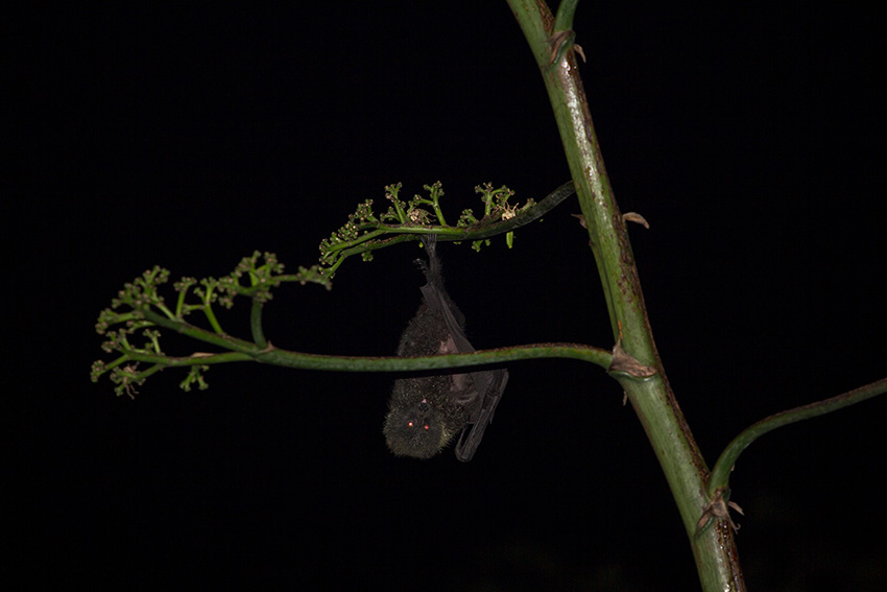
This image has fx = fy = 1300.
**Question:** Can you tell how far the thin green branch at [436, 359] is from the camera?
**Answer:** around 143.3 centimetres

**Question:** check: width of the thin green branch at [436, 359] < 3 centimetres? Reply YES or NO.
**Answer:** YES

